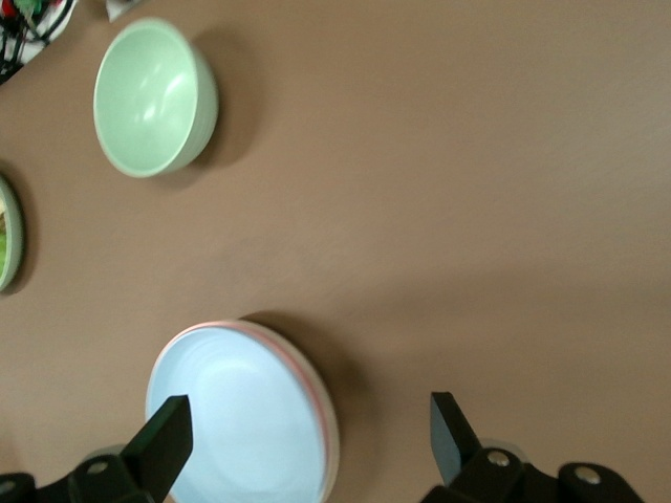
Give the depth of the plates at pixel <236, 418> relative to the camera. Tell me briefly.
=> I'd say 0.361 metres.
Could you estimate how far the spot at pixel <585, 482> is from the camera? Tell me briefly.
=> I'd estimate 0.092 metres.
Give me the depth of the spot at pixel <72, 95>. Tell me briefly.
=> Approximately 0.469 metres.
Calculate the distance from the spot at pixel <434, 201> to the plates at pixel <236, 418>. Tell me briefly.
=> The distance is about 0.255 metres.
From this vantage point, how far off is the spot at pixel <77, 400>? Tell me briefly.
=> Somewhere near 0.507 metres.
Check whether the distance from the camera to the spot at pixel <215, 473> exceeds 0.2 metres. Write 1 for yes and 0 for no.
=> 1
